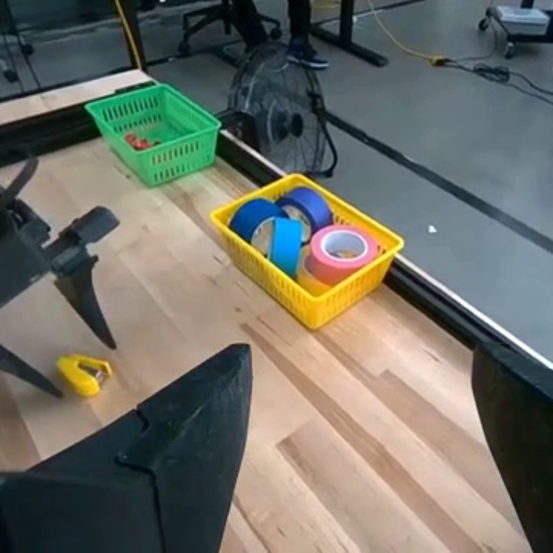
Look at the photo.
With the gripper as reference, the yellow basket at (311, 307) sits to the left.
Along the gripper's pointing direction, the tape at (341, 245) lies ahead of the fingertips by 13.4 in.
Counting only the direction the gripper points, the yellow basket at (311, 307) is ahead of the jaw tips by 11.0 in.
